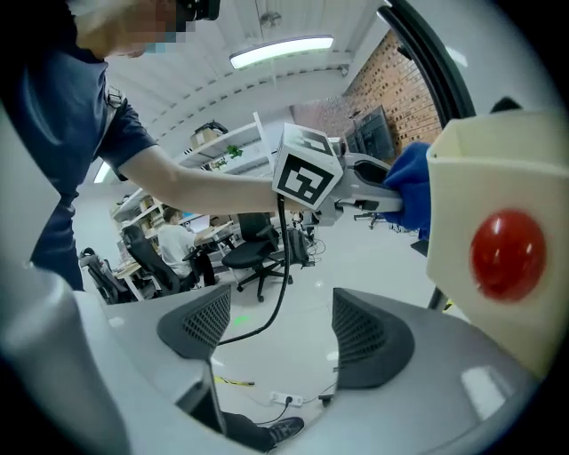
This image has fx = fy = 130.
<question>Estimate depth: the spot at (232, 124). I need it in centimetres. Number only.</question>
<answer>207.6</answer>
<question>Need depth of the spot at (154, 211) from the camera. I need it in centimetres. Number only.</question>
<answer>196.6</answer>
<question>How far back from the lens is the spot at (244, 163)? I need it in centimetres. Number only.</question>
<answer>160.7</answer>
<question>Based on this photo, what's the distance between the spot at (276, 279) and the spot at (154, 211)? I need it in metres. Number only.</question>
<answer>2.506</answer>
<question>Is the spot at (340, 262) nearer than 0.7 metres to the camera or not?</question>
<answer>No</answer>
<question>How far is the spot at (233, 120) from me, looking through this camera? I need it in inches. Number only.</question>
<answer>79.8</answer>
